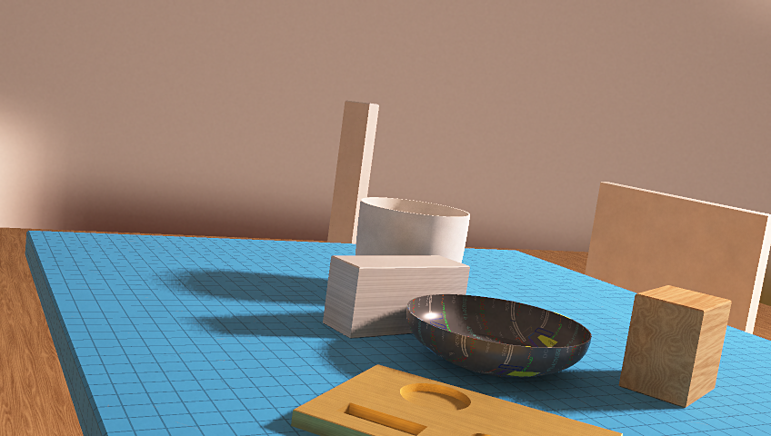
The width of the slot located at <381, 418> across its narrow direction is 1.7 cm.
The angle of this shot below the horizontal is 8 deg.
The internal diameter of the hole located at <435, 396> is 4.6 cm.
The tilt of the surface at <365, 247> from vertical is 3 deg.
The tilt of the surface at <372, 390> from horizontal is 0 deg.
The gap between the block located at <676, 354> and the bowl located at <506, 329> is 2.6 cm.
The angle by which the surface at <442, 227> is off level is 89 deg.
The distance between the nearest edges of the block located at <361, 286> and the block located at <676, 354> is 15.3 cm.
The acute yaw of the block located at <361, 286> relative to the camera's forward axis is 53 deg.
